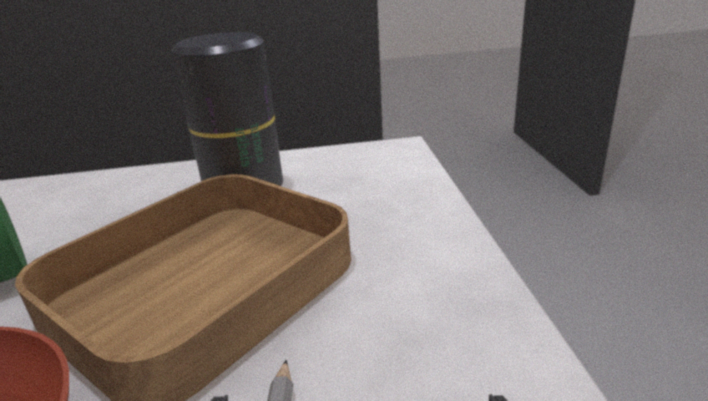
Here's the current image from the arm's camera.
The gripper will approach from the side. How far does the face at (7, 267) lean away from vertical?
22 degrees
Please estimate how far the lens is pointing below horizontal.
28 degrees
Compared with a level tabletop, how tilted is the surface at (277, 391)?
0 degrees
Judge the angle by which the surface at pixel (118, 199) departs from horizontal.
0 degrees
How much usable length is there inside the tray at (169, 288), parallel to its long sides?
15 cm
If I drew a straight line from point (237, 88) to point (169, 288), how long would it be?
14 cm
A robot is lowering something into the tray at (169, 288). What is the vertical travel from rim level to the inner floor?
3 cm
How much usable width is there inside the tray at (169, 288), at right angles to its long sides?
13 cm
